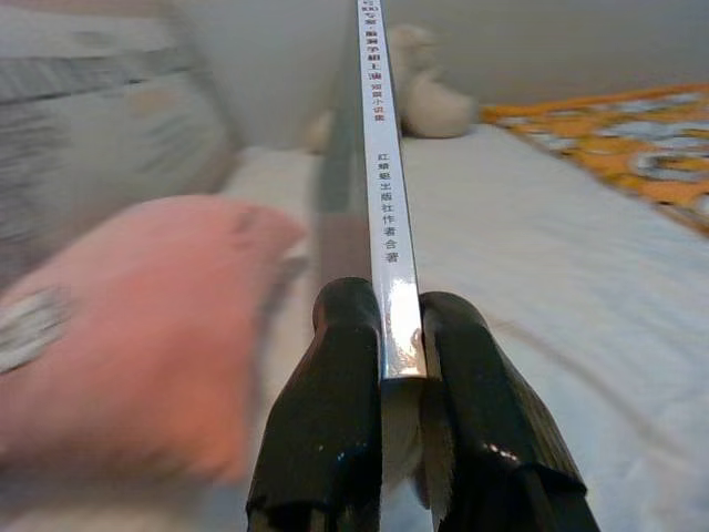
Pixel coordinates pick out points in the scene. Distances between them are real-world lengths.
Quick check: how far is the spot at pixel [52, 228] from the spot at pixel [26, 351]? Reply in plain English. About 22.2 centimeters.
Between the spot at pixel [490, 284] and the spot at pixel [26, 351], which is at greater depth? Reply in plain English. The spot at pixel [490, 284], it's more distant.
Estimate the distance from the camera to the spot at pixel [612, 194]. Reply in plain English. Depth: 78.5 centimeters.
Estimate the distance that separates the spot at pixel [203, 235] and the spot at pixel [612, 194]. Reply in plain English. The distance is about 68.8 centimeters.
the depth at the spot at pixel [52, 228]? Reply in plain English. Roughly 49.5 centimeters from the viewpoint.
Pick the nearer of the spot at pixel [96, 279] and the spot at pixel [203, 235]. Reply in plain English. I'd say the spot at pixel [96, 279].
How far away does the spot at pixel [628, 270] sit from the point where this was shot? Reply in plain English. Depth: 56.5 centimeters.
